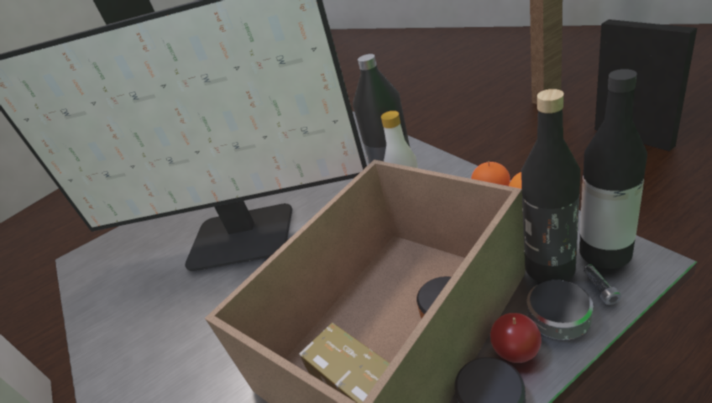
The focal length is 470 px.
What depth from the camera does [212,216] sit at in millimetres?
1112

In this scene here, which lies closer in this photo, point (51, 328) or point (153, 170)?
point (153, 170)

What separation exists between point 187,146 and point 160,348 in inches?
14.35

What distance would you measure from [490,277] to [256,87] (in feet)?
1.630

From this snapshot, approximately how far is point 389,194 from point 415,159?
3.11 inches

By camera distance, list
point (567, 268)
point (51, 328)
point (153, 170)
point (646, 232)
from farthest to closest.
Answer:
1. point (51, 328)
2. point (646, 232)
3. point (153, 170)
4. point (567, 268)

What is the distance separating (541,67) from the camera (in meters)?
2.324

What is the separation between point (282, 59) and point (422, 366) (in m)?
0.532

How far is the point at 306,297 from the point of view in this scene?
0.734m

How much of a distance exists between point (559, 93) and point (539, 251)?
238 mm

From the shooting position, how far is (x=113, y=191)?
0.940 meters

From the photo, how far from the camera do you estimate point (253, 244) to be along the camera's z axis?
96.8 cm

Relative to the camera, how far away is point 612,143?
23.95 inches

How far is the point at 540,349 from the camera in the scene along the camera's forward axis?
25.19 inches

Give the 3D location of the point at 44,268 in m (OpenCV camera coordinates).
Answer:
(-1.570, 0.336, 2.355)

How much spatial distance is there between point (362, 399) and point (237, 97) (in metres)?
0.538

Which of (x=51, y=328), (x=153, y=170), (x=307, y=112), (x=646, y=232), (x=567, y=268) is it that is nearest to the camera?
(x=567, y=268)

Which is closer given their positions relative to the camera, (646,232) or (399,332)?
(399,332)

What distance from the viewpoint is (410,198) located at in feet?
2.617

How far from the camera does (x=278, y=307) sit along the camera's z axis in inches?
27.12

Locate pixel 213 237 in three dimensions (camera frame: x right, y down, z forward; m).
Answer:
(-0.312, 0.078, 1.024)

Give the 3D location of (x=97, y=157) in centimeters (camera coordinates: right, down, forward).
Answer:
(-49.2, -8.4, 89.2)
